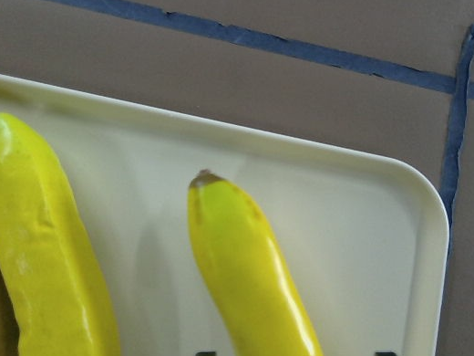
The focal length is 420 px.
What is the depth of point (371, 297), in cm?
20.9
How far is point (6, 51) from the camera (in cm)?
21.7
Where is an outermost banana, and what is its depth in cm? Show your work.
Location: (249, 280)
Edges: (208, 289), (283, 257)
Apparent size = √((283 − 208)² + (289 − 257)²) = 82 px
Real size ≈ 3.4 cm
Depth = focal length × real size ÷ apparent size = 420 × 3.4 ÷ 82 = 17.4 cm
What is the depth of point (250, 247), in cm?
17.2
